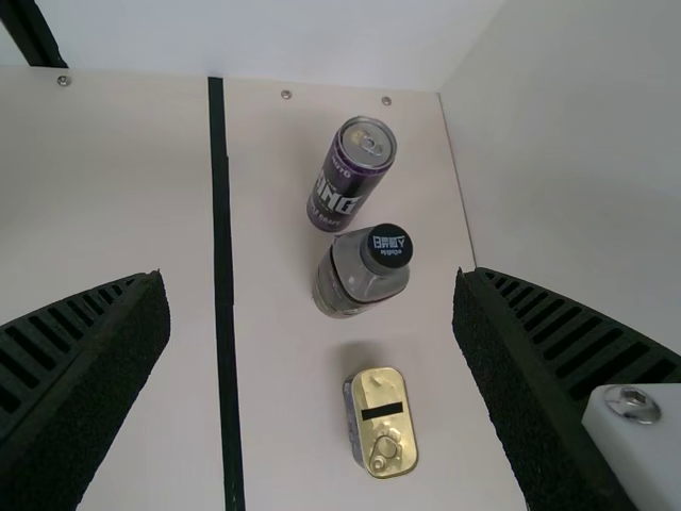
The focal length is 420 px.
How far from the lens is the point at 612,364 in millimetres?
73

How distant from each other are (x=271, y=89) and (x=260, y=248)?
21.8 cm

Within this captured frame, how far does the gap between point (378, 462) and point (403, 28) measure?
0.472 metres

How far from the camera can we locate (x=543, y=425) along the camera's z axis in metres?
0.067

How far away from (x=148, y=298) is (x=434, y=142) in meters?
0.537

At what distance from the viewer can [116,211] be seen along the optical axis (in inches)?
17.48

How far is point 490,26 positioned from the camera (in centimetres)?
49.3

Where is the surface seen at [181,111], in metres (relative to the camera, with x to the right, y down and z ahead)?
(-0.192, -0.172, 0.499)

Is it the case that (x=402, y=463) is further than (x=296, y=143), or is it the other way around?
(x=296, y=143)

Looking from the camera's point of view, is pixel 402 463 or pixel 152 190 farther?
pixel 152 190

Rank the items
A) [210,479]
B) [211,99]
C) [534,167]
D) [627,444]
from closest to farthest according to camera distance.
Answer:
[627,444], [210,479], [534,167], [211,99]

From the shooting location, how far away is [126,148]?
468mm

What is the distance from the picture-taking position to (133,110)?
0.484 meters

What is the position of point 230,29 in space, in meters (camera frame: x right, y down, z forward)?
(-0.123, -0.250, 0.459)

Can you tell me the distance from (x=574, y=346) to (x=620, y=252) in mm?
337

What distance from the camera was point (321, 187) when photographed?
1.396 feet

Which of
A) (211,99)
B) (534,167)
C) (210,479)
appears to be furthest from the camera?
(211,99)

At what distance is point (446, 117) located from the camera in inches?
23.33

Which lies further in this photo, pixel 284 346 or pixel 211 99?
pixel 211 99

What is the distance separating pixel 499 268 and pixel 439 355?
0.413ft

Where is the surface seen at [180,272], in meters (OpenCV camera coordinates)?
(-0.170, 0.018, 0.442)

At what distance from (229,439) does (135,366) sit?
1.151ft

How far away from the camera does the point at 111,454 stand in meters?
0.376
